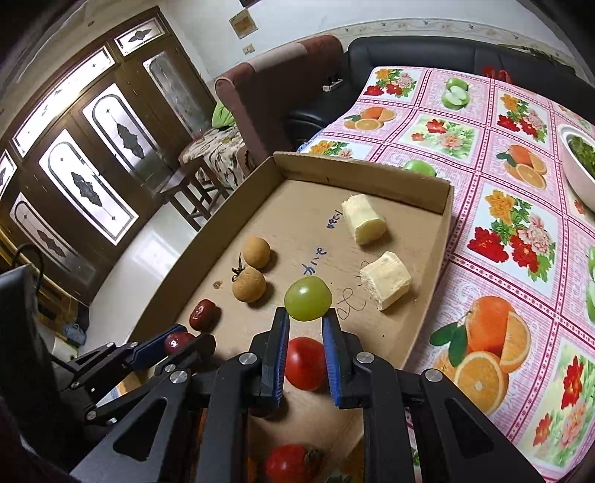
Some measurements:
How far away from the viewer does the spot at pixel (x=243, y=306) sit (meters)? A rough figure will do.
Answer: 0.19 m
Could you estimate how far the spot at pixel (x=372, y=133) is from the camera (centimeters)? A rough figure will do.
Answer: 28 cm
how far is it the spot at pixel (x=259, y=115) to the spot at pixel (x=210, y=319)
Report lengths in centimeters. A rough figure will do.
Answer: 120 cm
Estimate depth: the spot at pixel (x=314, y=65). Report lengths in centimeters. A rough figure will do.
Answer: 107 cm
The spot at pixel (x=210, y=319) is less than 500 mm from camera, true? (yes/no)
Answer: yes
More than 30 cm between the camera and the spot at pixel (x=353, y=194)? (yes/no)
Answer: no
